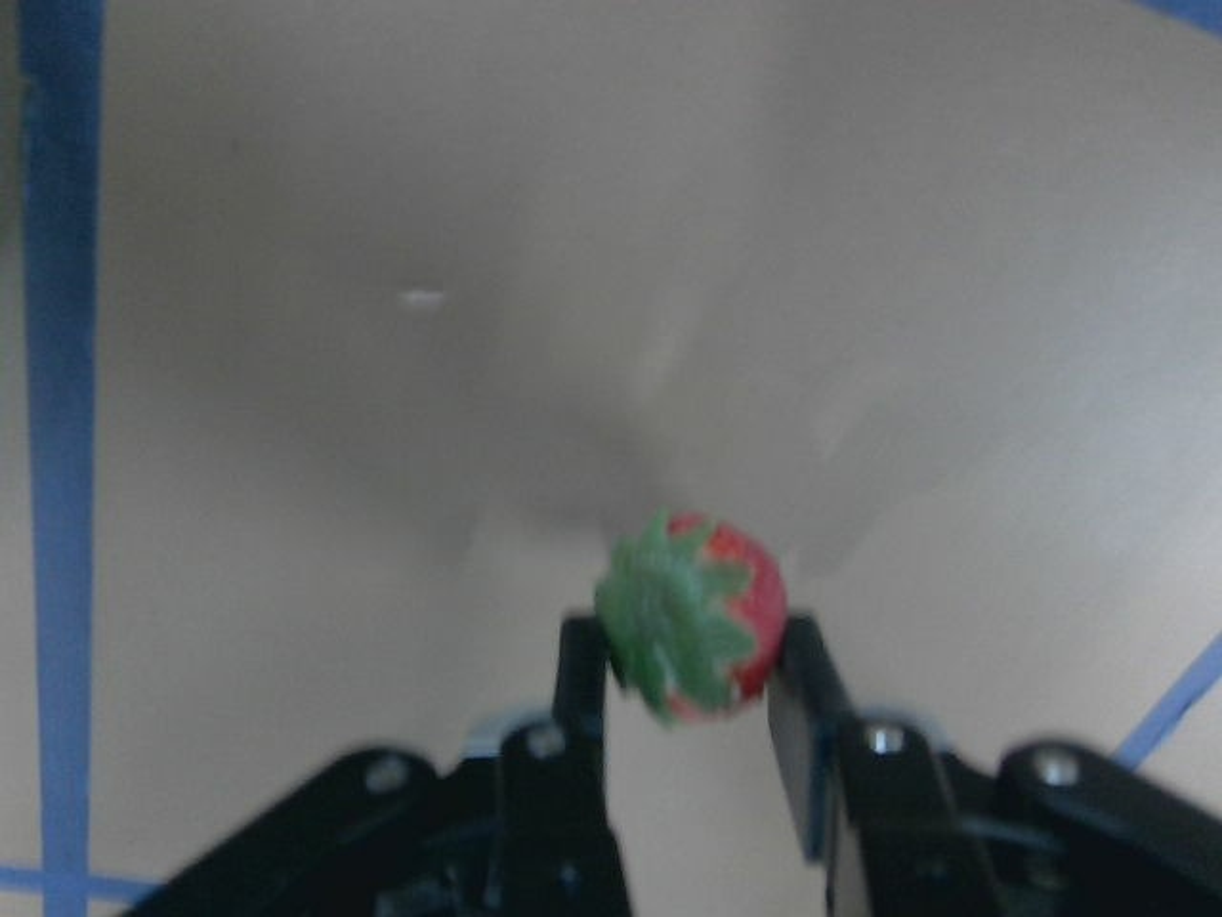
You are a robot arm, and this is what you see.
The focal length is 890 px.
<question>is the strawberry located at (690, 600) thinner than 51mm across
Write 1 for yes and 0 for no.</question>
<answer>1</answer>
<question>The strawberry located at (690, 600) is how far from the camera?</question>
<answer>0.137m.</answer>
